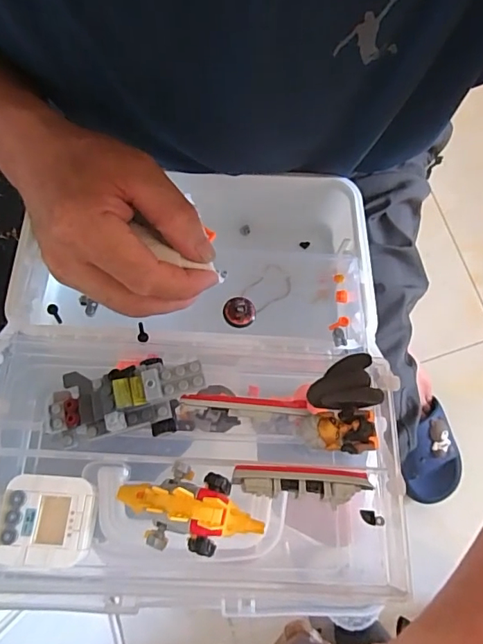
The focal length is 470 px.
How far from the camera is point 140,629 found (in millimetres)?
693

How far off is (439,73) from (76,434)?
0.930 feet

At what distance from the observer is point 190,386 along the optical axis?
0.823 ft

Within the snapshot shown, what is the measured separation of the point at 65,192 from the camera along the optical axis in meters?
0.250

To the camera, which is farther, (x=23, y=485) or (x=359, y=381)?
(x=359, y=381)

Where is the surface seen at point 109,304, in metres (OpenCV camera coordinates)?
(-0.079, -0.011, 0.280)

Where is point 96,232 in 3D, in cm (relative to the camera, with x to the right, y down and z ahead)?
(-7.8, -4.8, 24.8)

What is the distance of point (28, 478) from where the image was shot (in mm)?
231

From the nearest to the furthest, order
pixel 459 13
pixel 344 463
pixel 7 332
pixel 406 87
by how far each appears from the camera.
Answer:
pixel 459 13 → pixel 406 87 → pixel 7 332 → pixel 344 463

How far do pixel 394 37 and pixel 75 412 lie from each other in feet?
0.841

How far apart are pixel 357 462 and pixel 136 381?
8.23 inches

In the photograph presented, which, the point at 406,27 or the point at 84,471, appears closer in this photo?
the point at 406,27

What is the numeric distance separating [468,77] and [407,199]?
0.201 metres

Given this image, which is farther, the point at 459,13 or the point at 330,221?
the point at 330,221

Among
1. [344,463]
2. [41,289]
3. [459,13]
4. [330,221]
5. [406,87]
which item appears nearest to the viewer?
[459,13]

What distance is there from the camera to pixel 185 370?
0.254m

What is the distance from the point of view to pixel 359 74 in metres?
0.261

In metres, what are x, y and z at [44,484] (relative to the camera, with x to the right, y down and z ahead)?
(-0.097, 0.080, 0.231)

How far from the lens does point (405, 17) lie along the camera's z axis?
8.76 inches

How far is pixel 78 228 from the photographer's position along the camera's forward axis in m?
0.246

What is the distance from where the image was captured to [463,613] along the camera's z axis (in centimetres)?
21.3

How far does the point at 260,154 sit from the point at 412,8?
0.490ft

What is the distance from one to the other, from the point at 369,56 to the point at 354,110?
47 millimetres
